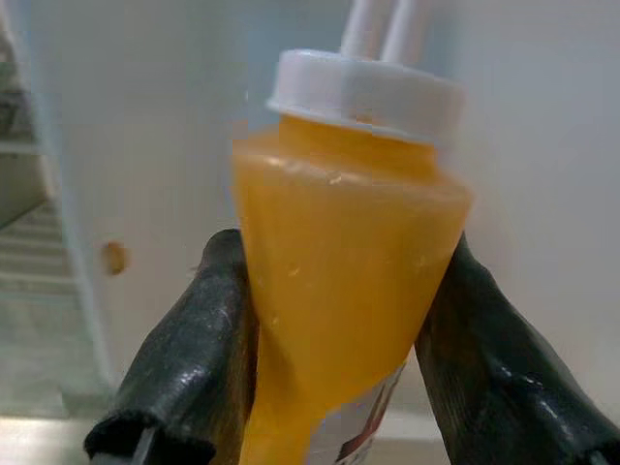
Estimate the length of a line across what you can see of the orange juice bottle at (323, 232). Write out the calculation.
Actual size: about 3.8 cm
Opposite edges: (242, 235), (461, 229)
Size in the image = sqrt((461 - 242)^2 + (235 - 229)^2) = 219 px
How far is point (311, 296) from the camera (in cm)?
6.3
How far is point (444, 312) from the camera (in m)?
0.070
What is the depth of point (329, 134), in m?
0.059
